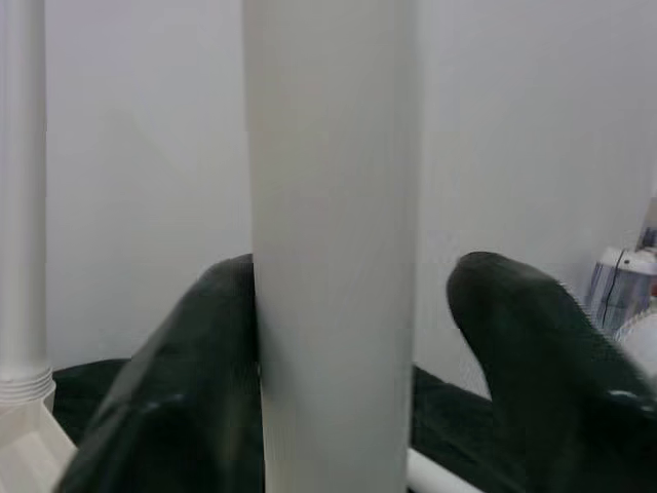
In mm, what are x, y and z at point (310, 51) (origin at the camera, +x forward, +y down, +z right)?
(65, -30, -4)

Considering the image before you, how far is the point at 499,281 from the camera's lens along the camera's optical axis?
82 millimetres

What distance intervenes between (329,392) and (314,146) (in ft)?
0.14

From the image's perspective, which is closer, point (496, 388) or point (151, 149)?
point (496, 388)

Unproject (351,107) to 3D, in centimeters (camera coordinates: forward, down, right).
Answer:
(6.5, -2.1, 0.3)

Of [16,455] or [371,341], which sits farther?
[16,455]

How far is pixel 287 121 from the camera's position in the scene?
6.9 cm

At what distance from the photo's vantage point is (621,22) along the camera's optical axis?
834mm

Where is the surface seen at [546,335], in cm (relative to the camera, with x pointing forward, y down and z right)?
(6.6, 1.4, 3.3)

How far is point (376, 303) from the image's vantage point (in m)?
0.07

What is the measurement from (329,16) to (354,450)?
73 millimetres

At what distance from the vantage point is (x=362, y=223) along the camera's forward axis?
2.70 inches

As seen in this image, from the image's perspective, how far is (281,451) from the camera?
0.08 meters

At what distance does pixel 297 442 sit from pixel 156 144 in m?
0.45

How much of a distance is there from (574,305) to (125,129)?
18.50 inches

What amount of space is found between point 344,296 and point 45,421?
0.45 metres

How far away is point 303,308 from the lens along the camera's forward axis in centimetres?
7.3

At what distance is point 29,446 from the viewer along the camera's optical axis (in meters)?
0.37

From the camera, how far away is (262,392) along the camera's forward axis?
0.08m
